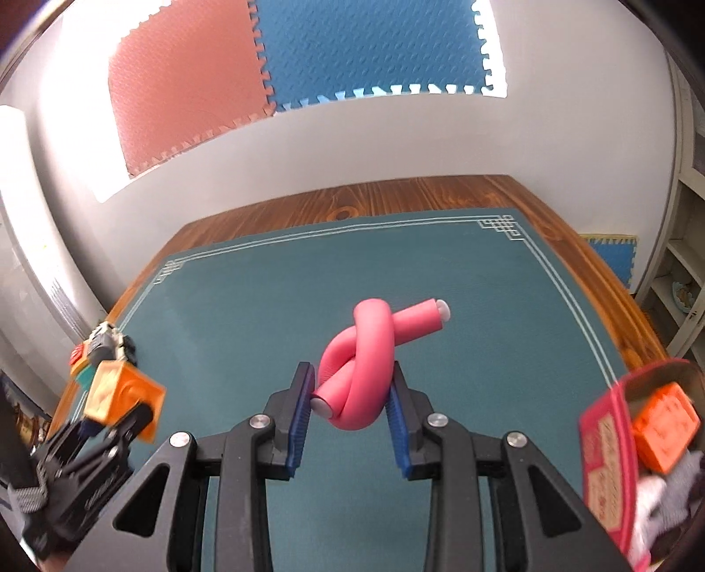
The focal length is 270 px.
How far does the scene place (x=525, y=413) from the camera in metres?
0.178

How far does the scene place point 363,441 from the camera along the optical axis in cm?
19.6

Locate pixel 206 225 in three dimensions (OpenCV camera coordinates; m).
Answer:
(-0.399, -0.211, 0.679)

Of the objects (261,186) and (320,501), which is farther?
(261,186)

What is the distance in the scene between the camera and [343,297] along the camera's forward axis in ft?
1.090

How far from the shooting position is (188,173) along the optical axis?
65.4cm

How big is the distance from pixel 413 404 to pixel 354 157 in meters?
0.667

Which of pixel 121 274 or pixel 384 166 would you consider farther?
pixel 121 274

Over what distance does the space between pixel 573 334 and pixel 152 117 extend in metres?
1.104

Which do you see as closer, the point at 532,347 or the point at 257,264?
the point at 532,347

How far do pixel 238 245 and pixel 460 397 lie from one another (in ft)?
1.575

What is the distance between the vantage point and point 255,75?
0.495 meters

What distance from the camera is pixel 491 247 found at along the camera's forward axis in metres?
0.351

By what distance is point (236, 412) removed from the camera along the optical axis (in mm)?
234

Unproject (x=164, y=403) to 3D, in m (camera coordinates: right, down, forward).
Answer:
(-0.216, 0.123, 0.251)

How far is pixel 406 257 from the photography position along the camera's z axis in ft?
1.211

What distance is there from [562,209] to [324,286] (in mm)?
804

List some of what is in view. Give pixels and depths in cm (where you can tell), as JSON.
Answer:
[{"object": "red container", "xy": [607, 466]}, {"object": "pink knotted foam tube", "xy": [357, 378], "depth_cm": 10.6}, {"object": "orange block", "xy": [665, 427]}]
